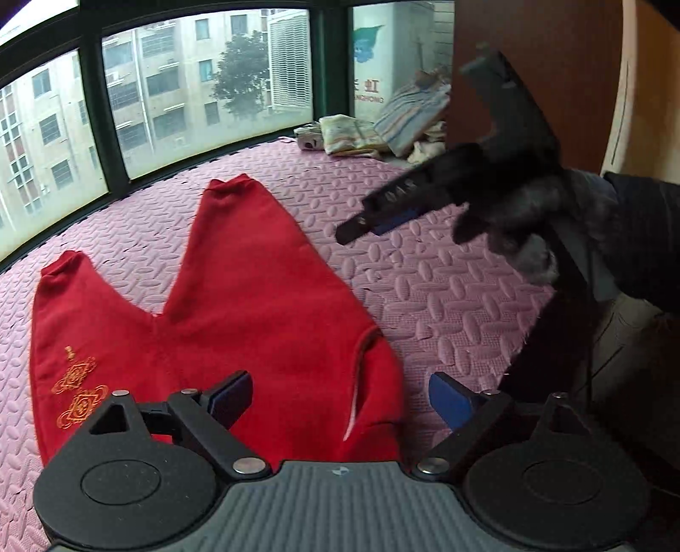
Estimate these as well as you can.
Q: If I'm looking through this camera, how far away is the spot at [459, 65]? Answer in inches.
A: 15.8
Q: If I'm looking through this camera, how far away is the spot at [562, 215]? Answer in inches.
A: 6.2
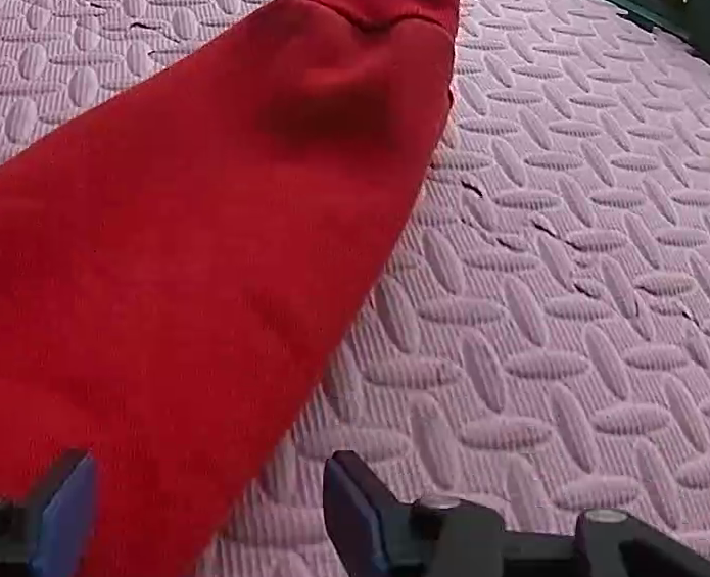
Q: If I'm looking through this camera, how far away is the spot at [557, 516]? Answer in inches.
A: 8.9
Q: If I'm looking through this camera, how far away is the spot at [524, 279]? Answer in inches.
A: 11.7
